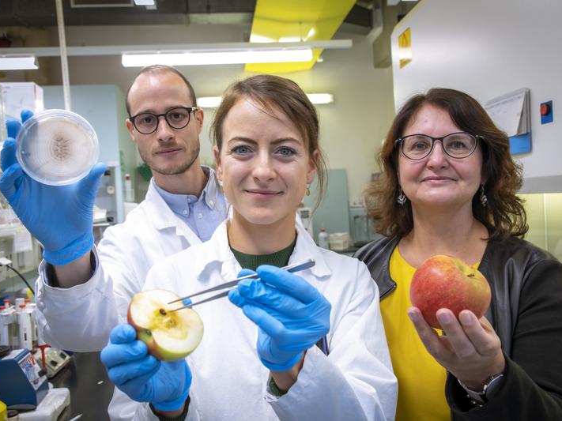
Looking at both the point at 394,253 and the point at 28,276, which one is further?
the point at 28,276

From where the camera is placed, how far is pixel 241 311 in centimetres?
110

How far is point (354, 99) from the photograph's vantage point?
6.36 m

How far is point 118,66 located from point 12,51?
7.89ft

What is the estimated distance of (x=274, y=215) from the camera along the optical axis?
3.45ft

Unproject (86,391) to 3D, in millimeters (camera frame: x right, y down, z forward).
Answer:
(-851, 792, 1782)

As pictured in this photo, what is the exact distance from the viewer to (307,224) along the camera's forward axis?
17.4 ft

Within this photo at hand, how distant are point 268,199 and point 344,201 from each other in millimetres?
5278

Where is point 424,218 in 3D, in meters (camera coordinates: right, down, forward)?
(0.49, 0.03, 1.41)

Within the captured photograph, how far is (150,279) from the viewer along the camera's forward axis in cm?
115

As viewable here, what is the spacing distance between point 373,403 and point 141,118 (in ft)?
4.20

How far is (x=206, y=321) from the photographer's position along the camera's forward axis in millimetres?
1078

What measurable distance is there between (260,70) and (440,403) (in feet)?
17.0

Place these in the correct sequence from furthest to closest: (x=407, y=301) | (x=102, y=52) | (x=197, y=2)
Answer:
(x=197, y=2) > (x=102, y=52) > (x=407, y=301)

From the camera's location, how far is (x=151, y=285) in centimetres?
114

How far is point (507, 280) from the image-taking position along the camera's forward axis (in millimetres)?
1179

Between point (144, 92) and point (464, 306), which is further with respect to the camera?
point (144, 92)

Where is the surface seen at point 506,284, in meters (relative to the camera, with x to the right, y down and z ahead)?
(0.64, 0.21, 1.17)

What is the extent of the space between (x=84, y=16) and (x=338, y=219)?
4.32 meters

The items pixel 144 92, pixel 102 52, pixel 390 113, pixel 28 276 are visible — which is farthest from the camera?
pixel 390 113

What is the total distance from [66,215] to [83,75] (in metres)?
5.81

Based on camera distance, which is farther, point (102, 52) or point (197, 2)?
point (197, 2)

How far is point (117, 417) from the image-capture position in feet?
3.95
